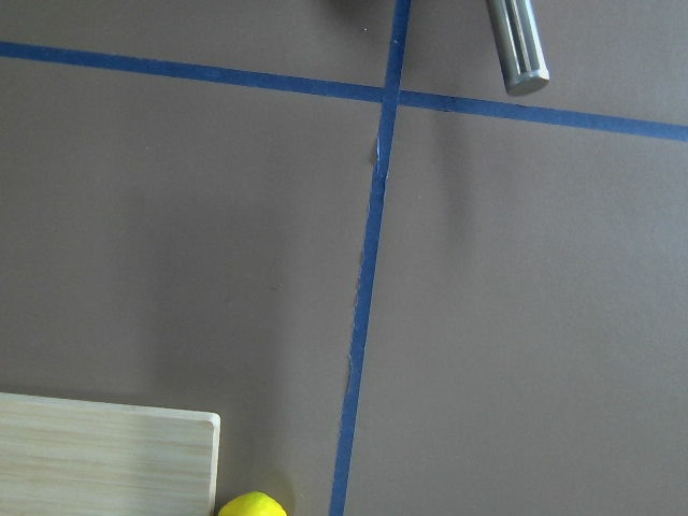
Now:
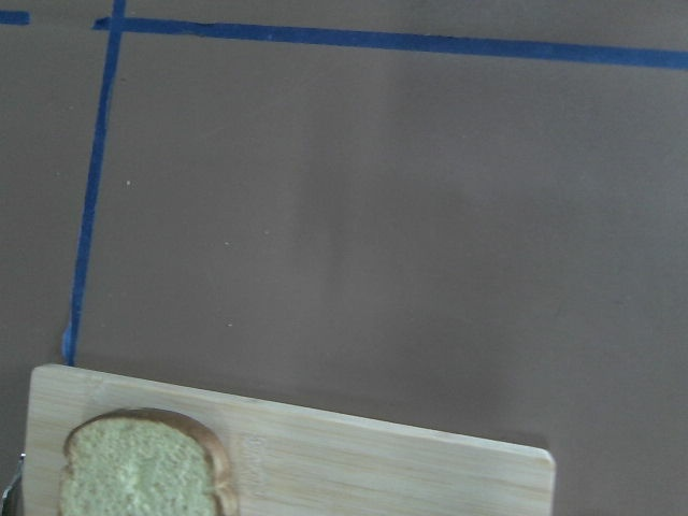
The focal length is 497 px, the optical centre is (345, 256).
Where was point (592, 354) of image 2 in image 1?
[250, 333]
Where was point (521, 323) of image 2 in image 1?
[194, 310]
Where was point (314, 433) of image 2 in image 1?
[12, 416]
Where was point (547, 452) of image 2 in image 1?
[215, 413]
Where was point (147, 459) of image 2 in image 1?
out of view
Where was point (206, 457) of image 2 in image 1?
out of view
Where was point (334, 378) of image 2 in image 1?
[37, 366]
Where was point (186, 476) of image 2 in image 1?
out of view
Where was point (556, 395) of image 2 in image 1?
[223, 368]
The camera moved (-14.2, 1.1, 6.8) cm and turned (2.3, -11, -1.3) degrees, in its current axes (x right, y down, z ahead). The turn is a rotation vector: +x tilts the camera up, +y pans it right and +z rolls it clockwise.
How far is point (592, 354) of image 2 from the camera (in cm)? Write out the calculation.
Match in image 1: (250, 333)
Lens distortion: small
Without the rotation = (250, 333) rotated by (-2.3, 11, 1.3) degrees = (344, 351)
Parallax in x = 344 - 592 = -248 px
Pixels from centre = 344 - 345 = -1 px
Depth = (focal length * move right - pixels from centre * move ahead) / parallax = (497 * (-14.2) - (-1) * 6.8) / (-248) = (-7057.4 - (-6.8)) / (-248) = -7050.6 / (-248) = 28.4 cm
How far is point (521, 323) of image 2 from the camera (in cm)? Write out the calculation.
Match in image 1: (194, 310)
Lens distortion: small
Without the rotation = (194, 310) rotated by (-2.3, 11, 1.3) degrees = (292, 326)
Parallax in x = 292 - 521 = -229 px
Pixels from centre = 292 - 345 = -53 px
Depth = (focal length * move right - pixels from centre * move ahead) / parallax = (497 * (-14.2) - (-53) * 6.8) / (-229) = (-7057.4 - (-360.4)) / (-229) = -6697 / (-229) = 29.2 cm
